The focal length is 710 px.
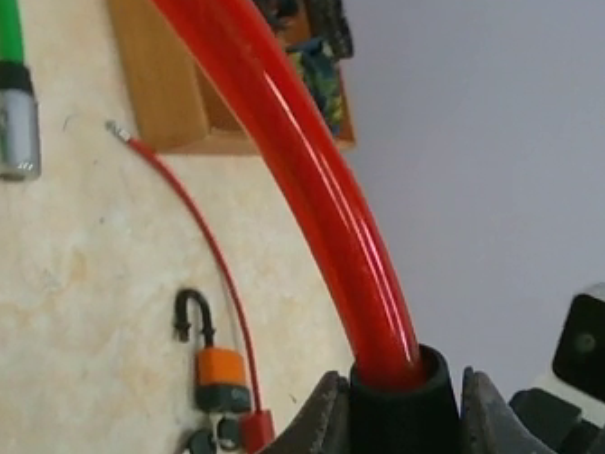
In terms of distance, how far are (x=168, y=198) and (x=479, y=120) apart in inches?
16.93

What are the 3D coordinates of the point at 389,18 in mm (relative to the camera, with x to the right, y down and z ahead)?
(105, -246, 860)

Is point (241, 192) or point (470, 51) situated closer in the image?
point (241, 192)

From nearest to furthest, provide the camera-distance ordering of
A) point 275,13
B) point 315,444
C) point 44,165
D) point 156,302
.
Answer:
point 315,444 → point 44,165 → point 156,302 → point 275,13

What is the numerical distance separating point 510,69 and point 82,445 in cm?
62.1

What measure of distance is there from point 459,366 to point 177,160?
0.42 meters

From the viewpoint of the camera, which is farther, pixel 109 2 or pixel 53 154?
pixel 109 2

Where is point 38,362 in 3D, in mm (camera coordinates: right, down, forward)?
(-130, 68, 367)

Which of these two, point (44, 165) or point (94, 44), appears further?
point (94, 44)

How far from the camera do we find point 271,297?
625 mm

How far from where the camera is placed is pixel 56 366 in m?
0.38

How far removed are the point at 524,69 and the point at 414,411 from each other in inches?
28.97

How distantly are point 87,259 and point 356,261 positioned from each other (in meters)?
0.32

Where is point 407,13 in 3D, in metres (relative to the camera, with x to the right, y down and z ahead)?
(0.125, -0.251, 0.851)

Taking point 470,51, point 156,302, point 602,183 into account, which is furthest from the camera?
point 470,51

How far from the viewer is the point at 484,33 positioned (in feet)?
2.67

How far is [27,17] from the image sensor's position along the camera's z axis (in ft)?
1.38

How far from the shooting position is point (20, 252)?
1.228 feet

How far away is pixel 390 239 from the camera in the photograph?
0.83m

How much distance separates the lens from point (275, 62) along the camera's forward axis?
11.4 centimetres

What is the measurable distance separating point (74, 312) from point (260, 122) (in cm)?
31.2

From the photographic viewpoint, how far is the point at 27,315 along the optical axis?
0.37m

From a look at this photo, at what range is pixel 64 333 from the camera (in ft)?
1.27
